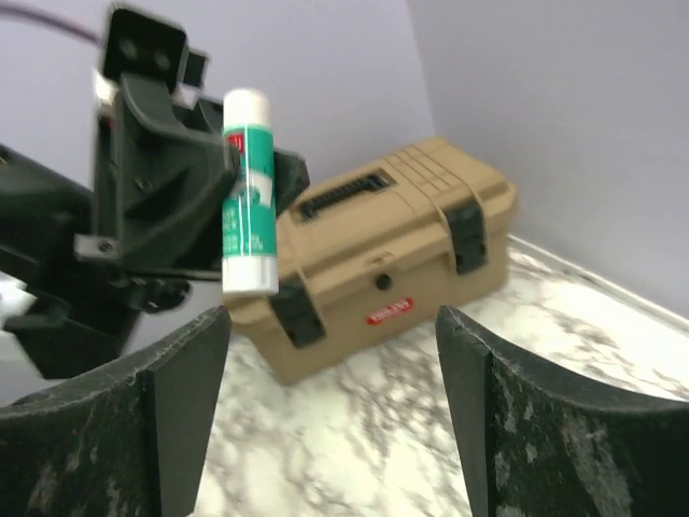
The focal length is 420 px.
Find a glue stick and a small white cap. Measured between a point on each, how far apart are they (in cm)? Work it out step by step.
Glue stick: pixel (250, 241), depth: about 14.8 cm
Small white cap: pixel (244, 107), depth: about 15.4 cm
Gap across the image: about 5.0 cm
Depth gap = 15.4 - 14.8 = 0.6 cm
Total distance = sqrt(gap across the image^2 + depth gap^2) = sqrt(5.0^2 + 0.6^2) = 5.0 cm
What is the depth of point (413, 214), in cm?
57.8
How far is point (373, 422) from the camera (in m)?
0.59
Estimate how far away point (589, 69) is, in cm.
51.9
